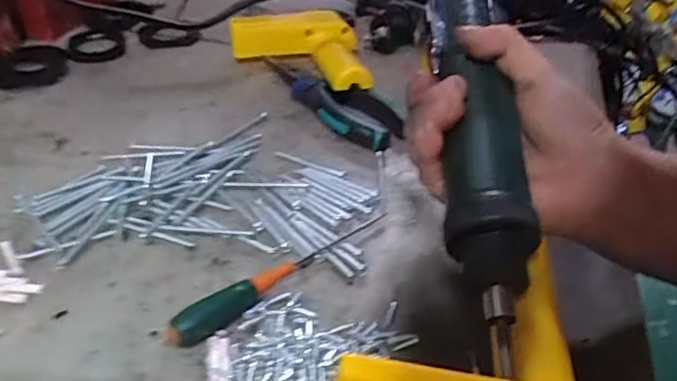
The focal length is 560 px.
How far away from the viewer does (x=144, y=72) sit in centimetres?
49.7

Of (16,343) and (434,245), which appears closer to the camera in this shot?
(16,343)

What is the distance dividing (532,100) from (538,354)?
0.425 ft

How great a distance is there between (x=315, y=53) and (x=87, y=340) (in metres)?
0.328

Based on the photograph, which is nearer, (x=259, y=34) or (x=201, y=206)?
(x=201, y=206)

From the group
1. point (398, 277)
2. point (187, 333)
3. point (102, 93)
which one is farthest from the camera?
point (102, 93)

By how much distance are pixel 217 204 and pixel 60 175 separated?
0.112m

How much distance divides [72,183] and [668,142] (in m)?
2.050

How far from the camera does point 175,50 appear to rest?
21.44 inches

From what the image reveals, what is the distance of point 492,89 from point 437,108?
0.036 meters

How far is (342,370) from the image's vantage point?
0.690ft

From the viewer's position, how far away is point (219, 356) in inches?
10.90

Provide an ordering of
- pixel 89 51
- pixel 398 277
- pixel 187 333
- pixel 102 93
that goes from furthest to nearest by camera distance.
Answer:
pixel 89 51, pixel 102 93, pixel 398 277, pixel 187 333

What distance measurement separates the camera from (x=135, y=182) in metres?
0.362

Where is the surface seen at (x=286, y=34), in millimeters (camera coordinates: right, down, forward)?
(-48, -145, 520)

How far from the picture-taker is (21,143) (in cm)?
40.4

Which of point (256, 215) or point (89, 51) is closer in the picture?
point (256, 215)

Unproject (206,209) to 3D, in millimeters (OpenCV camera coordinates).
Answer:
(-84, 12, 356)

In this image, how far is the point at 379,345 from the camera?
0.287 metres

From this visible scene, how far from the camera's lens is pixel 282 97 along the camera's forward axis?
0.471 meters

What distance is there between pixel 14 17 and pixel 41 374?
0.375m

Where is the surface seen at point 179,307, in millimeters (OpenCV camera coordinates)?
(-87, 63, 304)

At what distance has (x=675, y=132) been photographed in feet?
6.335
